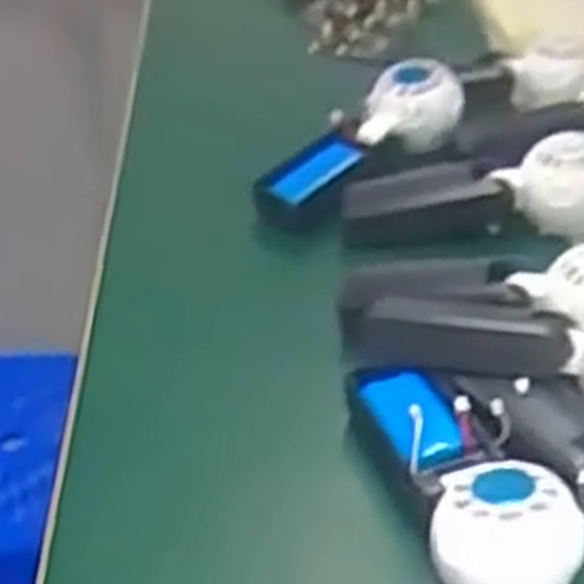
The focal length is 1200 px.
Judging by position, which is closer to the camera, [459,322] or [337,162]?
[459,322]

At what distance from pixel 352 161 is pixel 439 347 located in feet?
0.73

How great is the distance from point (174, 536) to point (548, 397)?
12.74 inches

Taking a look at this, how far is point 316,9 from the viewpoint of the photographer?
102.8cm

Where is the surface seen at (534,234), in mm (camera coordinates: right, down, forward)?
(150, -36, 732)

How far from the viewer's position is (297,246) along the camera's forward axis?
31.12 inches

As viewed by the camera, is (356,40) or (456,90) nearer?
(456,90)

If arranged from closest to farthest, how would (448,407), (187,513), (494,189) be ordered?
(448,407)
(494,189)
(187,513)

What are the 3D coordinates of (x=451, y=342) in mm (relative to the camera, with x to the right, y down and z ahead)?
(80, 26, 597)

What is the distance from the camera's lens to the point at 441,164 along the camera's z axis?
2.505ft

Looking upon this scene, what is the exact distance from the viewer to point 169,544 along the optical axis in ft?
2.65

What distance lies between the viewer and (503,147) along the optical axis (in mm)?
754

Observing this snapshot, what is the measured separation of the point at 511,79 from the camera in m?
0.85

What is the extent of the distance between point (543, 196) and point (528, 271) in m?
0.10

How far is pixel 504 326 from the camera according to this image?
589 mm

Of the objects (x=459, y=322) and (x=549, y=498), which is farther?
(x=459, y=322)

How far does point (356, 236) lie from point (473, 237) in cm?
7.3

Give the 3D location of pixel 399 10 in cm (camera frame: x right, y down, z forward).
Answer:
(9.3, -24.2, 103.0)

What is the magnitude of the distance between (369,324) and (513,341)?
79mm

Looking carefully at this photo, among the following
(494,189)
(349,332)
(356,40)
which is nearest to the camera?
(349,332)

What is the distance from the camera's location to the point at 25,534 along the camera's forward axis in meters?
1.02

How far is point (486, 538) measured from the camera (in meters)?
0.48
